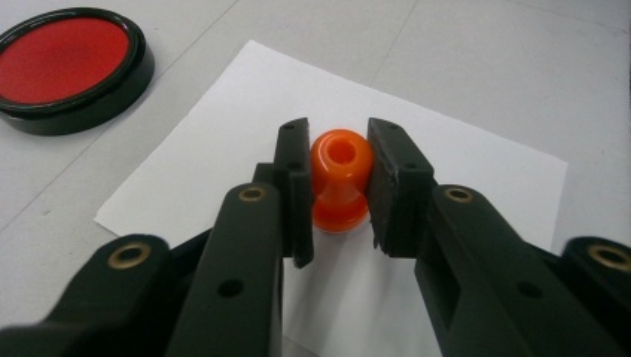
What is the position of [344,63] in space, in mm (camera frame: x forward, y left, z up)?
(156, -14, 56)

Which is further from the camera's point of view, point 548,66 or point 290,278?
point 548,66

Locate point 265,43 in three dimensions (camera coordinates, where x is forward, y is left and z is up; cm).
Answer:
(16.3, 2.5, 6.8)

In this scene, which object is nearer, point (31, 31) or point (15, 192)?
point (15, 192)

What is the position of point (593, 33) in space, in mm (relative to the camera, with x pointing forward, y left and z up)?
(169, -146, 77)

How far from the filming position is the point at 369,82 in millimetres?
150

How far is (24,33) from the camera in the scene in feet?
0.484

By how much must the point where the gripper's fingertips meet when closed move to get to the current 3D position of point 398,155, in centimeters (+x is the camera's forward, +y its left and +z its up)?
(-1.9, -1.8, 0.2)

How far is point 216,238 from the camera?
6.4 centimetres

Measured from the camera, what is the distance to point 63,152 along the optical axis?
130mm

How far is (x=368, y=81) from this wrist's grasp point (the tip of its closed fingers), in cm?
6.2

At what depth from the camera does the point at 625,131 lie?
0.450 feet

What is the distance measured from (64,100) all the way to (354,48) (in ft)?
0.422

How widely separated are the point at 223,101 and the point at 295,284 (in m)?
0.086

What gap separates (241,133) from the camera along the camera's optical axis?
0.135 meters

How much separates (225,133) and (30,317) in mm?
87

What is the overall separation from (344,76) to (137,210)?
4.11 inches

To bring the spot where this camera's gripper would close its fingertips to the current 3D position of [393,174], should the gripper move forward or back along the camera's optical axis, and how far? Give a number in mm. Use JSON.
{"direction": "back", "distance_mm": 23}

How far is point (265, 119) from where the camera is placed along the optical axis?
138 mm

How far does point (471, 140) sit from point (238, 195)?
0.334 ft

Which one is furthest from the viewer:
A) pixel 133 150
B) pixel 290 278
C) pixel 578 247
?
pixel 133 150

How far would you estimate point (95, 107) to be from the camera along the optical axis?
0.428 ft

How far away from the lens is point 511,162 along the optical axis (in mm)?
128

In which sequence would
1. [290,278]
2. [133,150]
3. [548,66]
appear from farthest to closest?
[548,66], [133,150], [290,278]

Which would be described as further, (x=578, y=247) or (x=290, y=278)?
(x=290, y=278)

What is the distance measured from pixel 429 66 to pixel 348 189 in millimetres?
91

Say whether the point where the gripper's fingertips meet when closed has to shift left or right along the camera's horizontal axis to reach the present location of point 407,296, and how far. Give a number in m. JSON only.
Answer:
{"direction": "right", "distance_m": 0.025}
